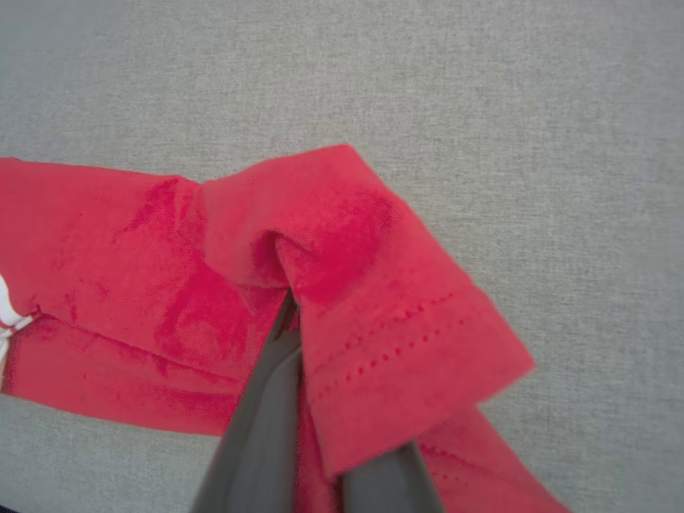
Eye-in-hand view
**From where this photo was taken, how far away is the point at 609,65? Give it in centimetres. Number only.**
18.5

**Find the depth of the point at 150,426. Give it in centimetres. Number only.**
17.9

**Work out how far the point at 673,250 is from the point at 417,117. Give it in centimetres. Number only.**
13.2

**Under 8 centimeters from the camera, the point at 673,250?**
nope

